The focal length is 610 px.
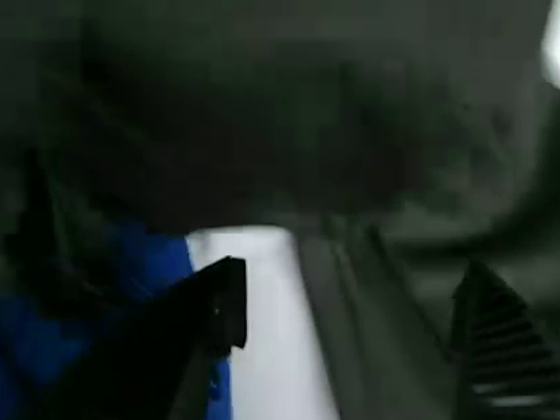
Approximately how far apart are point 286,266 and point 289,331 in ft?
0.067

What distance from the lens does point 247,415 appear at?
194mm

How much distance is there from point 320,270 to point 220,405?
5.1 cm

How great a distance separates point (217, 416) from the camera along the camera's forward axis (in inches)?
7.38

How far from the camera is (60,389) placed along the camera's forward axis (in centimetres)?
9.3

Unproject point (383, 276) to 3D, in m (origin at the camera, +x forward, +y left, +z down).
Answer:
(0.176, -0.030, 0.019)

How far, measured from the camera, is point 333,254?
0.585ft

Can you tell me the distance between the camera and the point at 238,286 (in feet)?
0.426

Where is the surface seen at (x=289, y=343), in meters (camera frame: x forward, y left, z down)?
(0.188, -0.003, 0.041)

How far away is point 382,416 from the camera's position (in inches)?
7.22

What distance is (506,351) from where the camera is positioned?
0.101 metres

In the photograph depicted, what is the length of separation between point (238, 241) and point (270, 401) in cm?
5.2

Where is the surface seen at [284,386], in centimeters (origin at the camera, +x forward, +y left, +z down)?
(19.0, -0.1, 5.5)

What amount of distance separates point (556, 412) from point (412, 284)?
0.087 metres

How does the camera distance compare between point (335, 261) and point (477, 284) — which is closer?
point (477, 284)

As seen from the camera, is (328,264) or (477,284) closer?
(477,284)

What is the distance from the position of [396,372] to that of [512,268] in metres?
0.045

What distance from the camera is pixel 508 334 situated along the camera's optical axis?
4.14 inches

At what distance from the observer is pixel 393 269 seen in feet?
0.571

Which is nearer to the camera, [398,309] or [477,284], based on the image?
[477,284]
